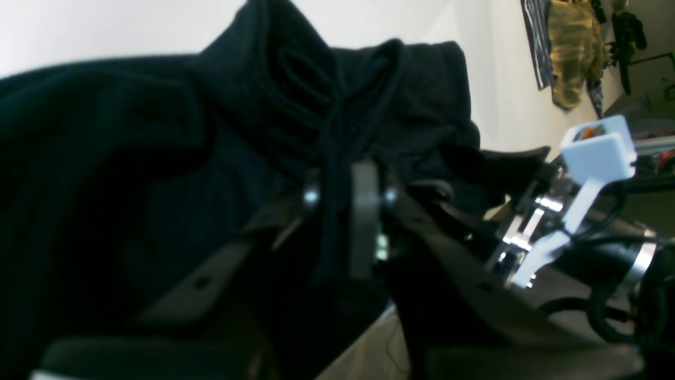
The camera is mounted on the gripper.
When pixel <215, 19> and pixel <31, 58> are compared by distance to the camera, the closer is pixel <31, 58>.
From where the picture was taken, pixel <628, 155> is about 17 cm away.
Comparing how far pixel <575, 17> and pixel <570, 251> are from the camera, the farther is pixel <575, 17>.
The photo places pixel <534, 246> at a depth of 20 cm.
From the lens, pixel <186, 38> is about 19 cm away.
